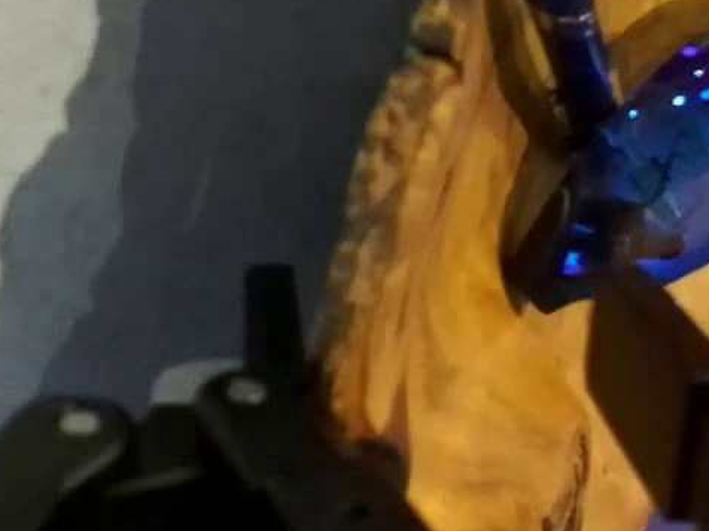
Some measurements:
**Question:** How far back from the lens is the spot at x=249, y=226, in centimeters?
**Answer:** The spot at x=249, y=226 sits about 19.6 centimeters away.

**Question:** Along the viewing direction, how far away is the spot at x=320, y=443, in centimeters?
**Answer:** Approximately 11.5 centimeters.

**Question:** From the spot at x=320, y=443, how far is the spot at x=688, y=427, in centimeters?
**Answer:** Roughly 4.9 centimeters in a straight line.

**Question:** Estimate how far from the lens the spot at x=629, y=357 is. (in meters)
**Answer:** 0.157 meters or so.

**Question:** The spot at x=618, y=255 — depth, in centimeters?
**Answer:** About 23.4 centimeters.

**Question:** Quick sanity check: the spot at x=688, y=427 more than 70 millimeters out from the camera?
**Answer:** yes

